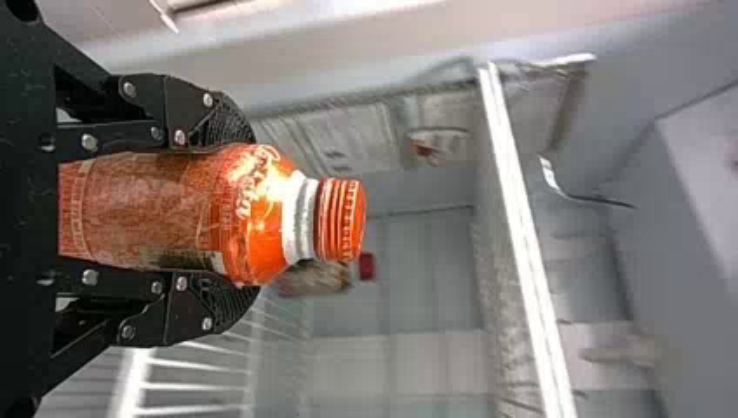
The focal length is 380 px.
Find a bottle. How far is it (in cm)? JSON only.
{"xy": [221, 213], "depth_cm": 13.8}
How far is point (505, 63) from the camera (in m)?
0.352
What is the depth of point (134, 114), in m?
0.125
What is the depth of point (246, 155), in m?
0.149
